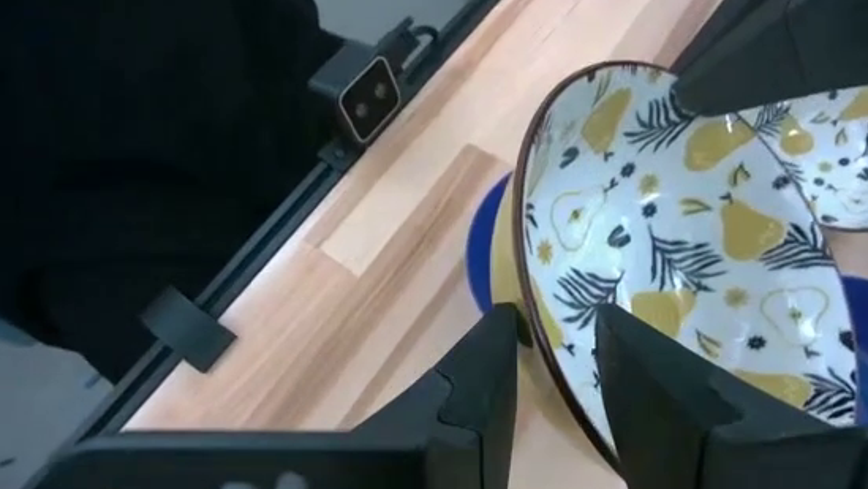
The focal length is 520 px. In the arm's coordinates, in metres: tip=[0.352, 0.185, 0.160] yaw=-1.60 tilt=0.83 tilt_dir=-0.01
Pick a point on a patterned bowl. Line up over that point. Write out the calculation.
Patterned bowl: pixel (860, 141)
Going straight down, the gripper lands at: (534, 417)
Error right in the image ≈ 0.192 m
Error up in the image ≈ 0.147 m
Image right, in the arm's axes = (cos(yaw), sin(yaw)) = (cos(-1.60), sin(-1.60)) = (-0.029, -1.000)
Image up, in the arm's axes = (-sin(yaw), cos(yaw)) = (1.000, -0.029)
Move = error right · image right + error up · image up = 0.192 · (-0.029, -1.000) + 0.147 · (1.000, -0.029) = (0.141, -0.196) m
New position = tip + move = (0.352, 0.185) + (0.141, -0.196) = (0.493, -0.011) m
Length of the move = √(0.141² + (-0.196)²) = 0.241 m
Lined up before moving (within 0.02 m)? 0.241 ≥ 0.02, so no
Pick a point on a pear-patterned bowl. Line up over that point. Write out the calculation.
Pear-patterned bowl: pixel (656, 230)
Going straight down, the gripper lands at: (534, 417)
Error right in the image ≈ 0.040 m
Error up in the image ≈ 0.045 m
Image right, in the arm's axes = (cos(yaw), sin(yaw)) = (cos(-1.60), sin(-1.60)) = (-0.029, -1.000)
Image up, in the arm's axes = (-sin(yaw), cos(yaw)) = (1.000, -0.029)
Move = error right · image right + error up · image up = 0.040 · (-0.029, -1.000) + 0.045 · (1.000, -0.029) = (0.044, -0.041) m
New position = tip + move = (0.352, 0.185) + (0.044, -0.041) = (0.396, 0.144) m
Length of the move = √(0.044² + (-0.041)²) = 0.060 m
Lined up before moving (within 0.02 m)? 0.060 ≥ 0.02, so no
